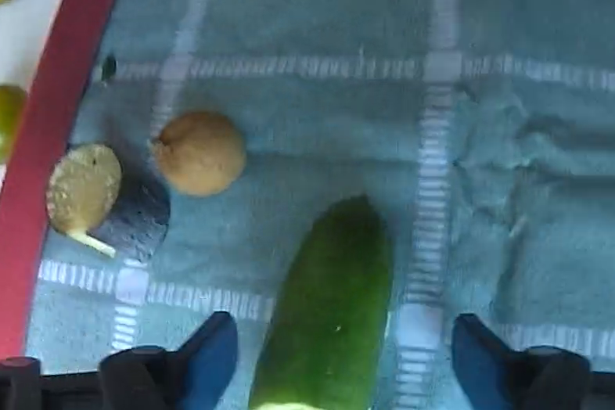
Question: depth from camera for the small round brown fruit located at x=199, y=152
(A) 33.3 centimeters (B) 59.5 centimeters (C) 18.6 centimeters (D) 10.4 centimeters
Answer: C

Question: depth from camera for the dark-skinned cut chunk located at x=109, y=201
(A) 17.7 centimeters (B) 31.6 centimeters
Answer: A

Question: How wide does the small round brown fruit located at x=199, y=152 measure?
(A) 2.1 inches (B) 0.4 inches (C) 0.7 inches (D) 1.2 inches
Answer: D

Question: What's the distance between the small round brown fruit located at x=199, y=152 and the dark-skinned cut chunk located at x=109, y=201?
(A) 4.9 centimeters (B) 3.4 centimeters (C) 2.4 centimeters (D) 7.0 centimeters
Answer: B

